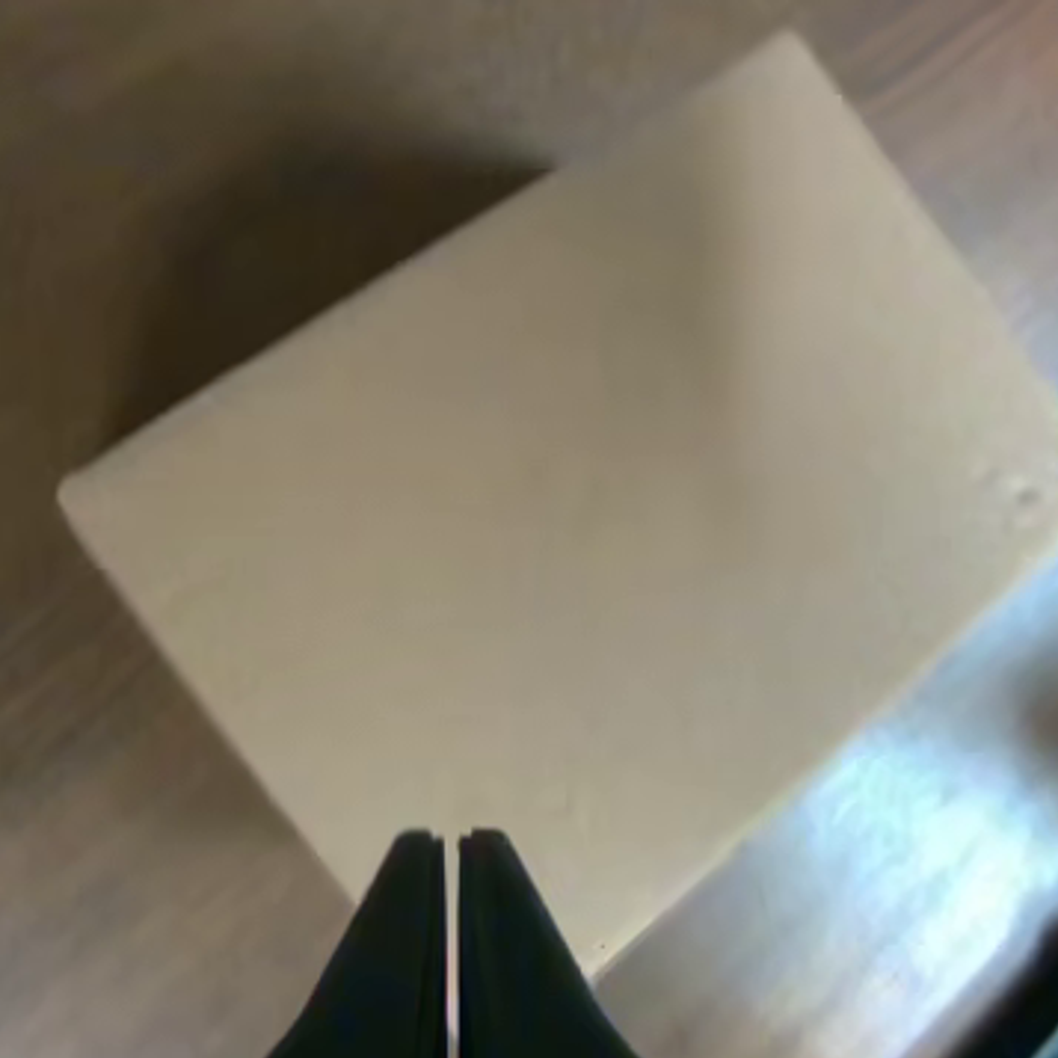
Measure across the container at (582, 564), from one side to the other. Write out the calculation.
Actual span: about 15.0 cm
Edge pixels: (416, 257), (801, 783)
Span in the image = sqrt((801 - 416)^2 + (783 - 257)^2) = 652 px
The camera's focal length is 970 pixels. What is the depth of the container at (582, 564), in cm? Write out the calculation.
Distance from the camera = focal length * actual span / span in the image = 970 * 15.0 / 652 = 22.3 cm
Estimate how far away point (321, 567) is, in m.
0.192
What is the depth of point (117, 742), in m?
0.278
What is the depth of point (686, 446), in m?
0.216
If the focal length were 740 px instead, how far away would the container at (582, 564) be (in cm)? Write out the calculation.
Distance from the camera = focal length * actual span / span in the image = 740 * 15.0 / 652 = 17.0 cm
